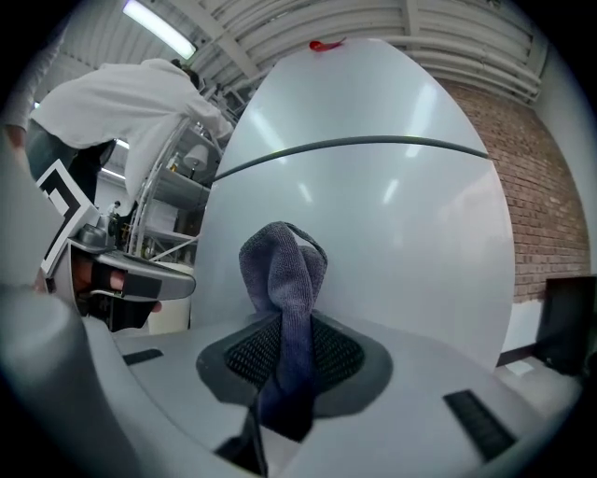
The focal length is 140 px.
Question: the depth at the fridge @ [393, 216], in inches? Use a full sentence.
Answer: From where the picture was taken, the fridge @ [393, 216] is about 5.1 in away.

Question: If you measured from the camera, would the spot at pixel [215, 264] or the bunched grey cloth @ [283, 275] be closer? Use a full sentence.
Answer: In the comparison between the spot at pixel [215, 264] and the bunched grey cloth @ [283, 275], the closer to the camera is the bunched grey cloth @ [283, 275].

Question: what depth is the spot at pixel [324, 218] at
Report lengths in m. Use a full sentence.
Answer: The spot at pixel [324, 218] appears at a camera distance of 0.157 m.

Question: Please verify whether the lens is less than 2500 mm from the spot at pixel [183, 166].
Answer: Yep

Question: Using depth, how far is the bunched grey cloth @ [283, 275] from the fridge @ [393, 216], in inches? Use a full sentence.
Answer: Between the bunched grey cloth @ [283, 275] and the fridge @ [393, 216], the distance is 4.9 in.

